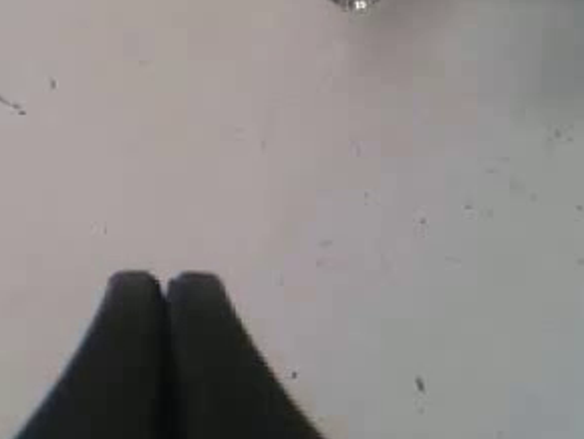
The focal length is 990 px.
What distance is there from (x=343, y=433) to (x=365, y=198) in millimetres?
78

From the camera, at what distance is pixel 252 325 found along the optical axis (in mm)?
267

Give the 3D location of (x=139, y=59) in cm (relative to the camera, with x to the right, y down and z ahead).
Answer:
(-5.0, -5.3, 32.5)

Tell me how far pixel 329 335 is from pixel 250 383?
180 mm

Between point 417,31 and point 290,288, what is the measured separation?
132 millimetres

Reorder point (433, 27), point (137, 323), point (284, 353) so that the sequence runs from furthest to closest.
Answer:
point (433, 27)
point (284, 353)
point (137, 323)

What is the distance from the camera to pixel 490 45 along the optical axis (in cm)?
36.8

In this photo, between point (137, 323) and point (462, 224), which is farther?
point (462, 224)

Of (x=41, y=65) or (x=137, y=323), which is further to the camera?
(x=41, y=65)

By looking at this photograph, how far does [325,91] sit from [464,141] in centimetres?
4.7

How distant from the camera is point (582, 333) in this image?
0.290 metres

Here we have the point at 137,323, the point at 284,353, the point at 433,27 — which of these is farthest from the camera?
the point at 433,27

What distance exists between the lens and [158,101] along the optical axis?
0.313m

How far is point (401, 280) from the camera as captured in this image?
0.288 m

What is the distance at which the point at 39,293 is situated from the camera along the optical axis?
0.258 meters

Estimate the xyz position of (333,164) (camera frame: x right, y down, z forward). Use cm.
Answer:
(1.3, -1.7, 31.2)

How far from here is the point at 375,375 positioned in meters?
0.266

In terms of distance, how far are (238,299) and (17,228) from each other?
64mm

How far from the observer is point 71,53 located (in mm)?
319

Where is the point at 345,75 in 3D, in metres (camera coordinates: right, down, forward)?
(0.018, -0.049, 0.341)

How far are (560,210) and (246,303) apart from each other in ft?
0.353

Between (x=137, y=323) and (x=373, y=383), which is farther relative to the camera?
(x=373, y=383)

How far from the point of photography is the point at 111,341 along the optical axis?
9.7cm
